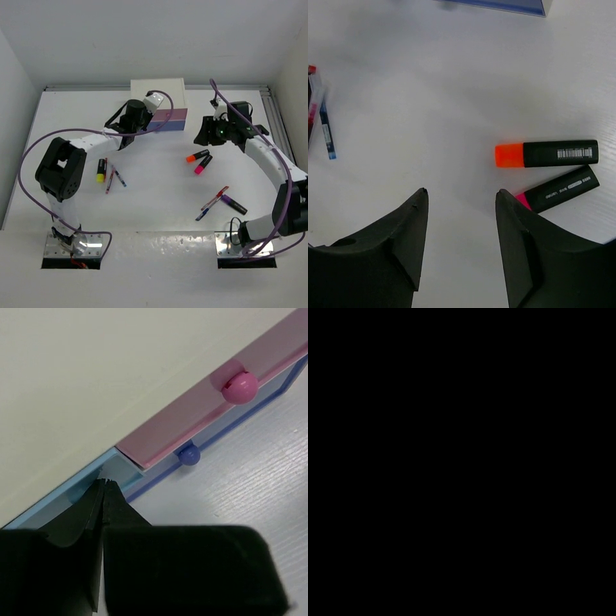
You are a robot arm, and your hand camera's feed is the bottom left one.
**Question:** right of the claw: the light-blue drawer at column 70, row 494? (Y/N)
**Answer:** N

